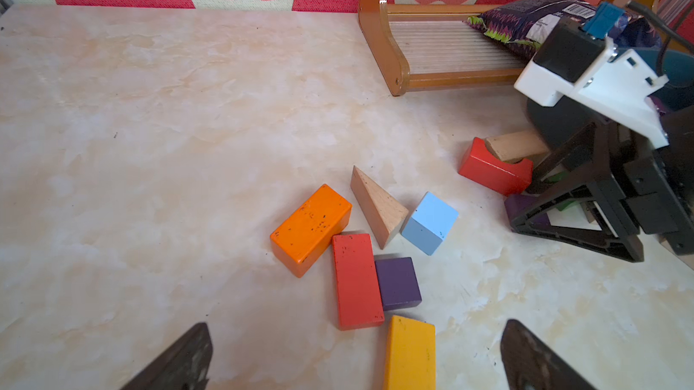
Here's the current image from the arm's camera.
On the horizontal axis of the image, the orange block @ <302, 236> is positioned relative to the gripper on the left.
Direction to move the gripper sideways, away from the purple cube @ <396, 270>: left.
